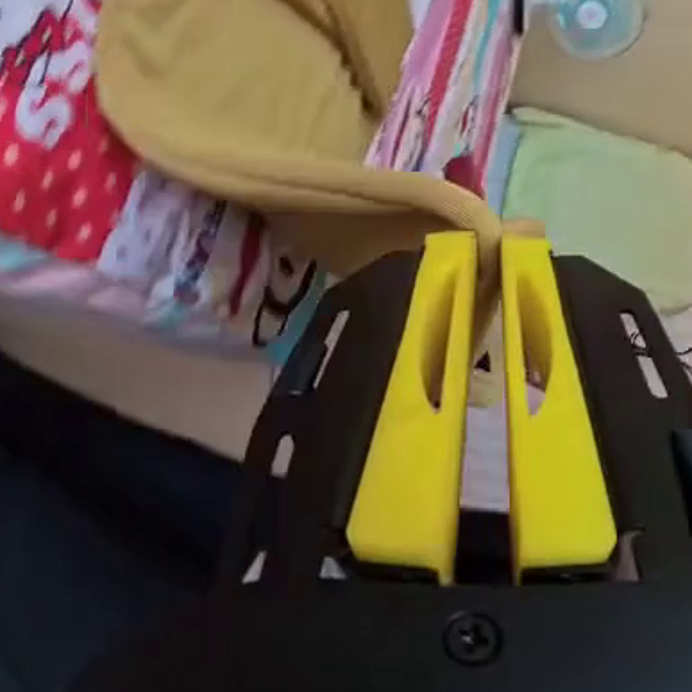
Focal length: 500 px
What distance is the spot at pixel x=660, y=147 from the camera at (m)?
2.20 m
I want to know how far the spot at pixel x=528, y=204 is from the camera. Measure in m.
2.28 m
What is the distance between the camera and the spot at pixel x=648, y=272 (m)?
2.19 m
